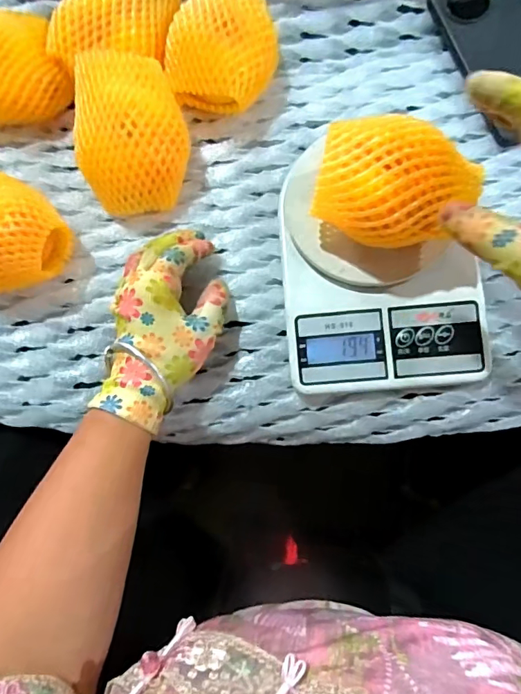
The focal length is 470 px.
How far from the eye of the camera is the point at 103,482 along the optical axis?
0.313 metres

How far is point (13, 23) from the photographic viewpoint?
1.279ft

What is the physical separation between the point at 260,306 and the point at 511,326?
0.201m

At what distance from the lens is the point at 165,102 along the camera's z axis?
1.242 ft

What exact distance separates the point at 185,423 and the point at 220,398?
0.122ft

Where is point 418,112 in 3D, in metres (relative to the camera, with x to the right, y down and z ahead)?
(0.141, -0.208, 0.421)

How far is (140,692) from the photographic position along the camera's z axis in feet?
0.787

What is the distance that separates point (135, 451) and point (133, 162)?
225mm

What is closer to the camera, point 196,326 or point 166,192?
point 196,326

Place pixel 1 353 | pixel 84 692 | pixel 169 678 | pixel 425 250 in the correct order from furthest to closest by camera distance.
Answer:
pixel 1 353, pixel 425 250, pixel 84 692, pixel 169 678

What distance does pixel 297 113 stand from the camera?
16.75 inches

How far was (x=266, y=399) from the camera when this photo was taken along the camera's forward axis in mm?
385

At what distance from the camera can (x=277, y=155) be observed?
0.423 metres

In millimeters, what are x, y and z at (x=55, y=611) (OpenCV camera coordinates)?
(-122, 157, 281)

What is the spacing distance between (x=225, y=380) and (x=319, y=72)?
0.293 meters

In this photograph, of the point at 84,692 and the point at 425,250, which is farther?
the point at 425,250

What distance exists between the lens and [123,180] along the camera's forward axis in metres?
0.382

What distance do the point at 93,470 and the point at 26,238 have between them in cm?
18.5

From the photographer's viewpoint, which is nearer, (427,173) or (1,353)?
(427,173)

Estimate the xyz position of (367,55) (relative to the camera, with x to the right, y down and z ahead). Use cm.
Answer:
(9.8, -26.8, 43.5)

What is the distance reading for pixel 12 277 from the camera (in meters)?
0.365

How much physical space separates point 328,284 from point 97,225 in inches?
8.40

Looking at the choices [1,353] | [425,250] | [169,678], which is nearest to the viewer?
[169,678]
